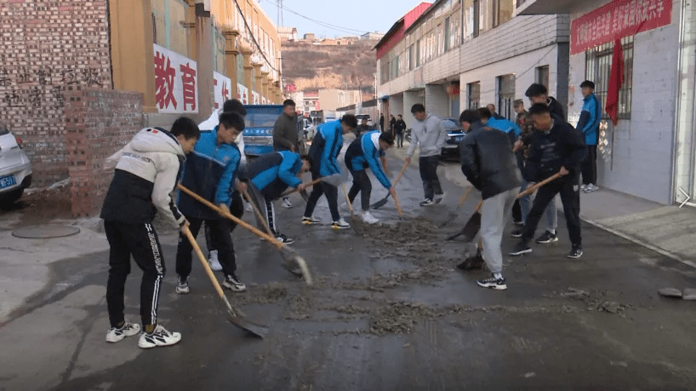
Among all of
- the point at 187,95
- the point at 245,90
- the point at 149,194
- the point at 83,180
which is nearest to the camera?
the point at 149,194

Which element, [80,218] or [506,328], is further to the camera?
[80,218]

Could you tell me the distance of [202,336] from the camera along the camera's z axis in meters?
4.75

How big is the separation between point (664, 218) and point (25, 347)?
26.5ft

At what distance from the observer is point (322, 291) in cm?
584

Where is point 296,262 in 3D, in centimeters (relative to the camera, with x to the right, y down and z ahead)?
(-50, 65, 619)

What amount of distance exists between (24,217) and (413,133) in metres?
6.60

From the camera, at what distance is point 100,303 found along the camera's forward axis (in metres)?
5.58

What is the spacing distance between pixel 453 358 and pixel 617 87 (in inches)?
353

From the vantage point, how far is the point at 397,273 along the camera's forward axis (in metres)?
6.40

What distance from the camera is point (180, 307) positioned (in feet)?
17.7

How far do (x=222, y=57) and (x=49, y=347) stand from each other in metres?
22.1

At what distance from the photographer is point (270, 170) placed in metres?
7.70

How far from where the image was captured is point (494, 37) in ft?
73.7

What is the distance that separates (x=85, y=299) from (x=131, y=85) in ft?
24.8

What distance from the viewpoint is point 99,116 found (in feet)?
31.2

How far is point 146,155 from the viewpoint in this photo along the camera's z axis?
4.35 m

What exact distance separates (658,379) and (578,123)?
829cm

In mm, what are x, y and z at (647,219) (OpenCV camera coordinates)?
(4244, 337, 9055)

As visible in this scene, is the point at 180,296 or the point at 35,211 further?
the point at 35,211

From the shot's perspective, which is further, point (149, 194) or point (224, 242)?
point (224, 242)

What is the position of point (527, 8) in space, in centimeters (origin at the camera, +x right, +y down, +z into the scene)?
(402, -417, 1430)

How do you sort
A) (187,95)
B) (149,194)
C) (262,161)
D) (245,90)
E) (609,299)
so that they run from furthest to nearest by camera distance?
(245,90) > (187,95) > (262,161) > (609,299) > (149,194)
